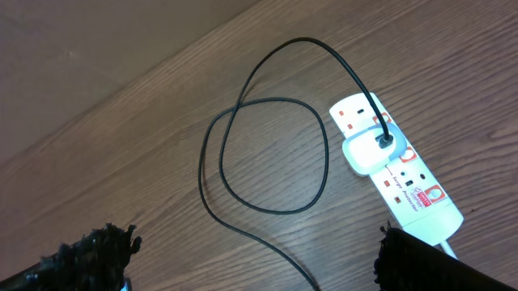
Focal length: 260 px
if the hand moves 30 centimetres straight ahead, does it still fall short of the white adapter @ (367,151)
No
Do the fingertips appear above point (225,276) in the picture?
Yes
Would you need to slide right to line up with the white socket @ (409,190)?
Yes
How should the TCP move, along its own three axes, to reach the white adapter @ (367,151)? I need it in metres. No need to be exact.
0.13 metres to the right, 0.06 metres down and 0.21 metres forward
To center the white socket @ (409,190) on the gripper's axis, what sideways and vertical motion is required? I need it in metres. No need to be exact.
0.18 metres to the right and 0.11 metres down
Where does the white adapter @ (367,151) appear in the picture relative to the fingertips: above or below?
Above
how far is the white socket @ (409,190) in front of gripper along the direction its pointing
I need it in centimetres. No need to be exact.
19 centimetres
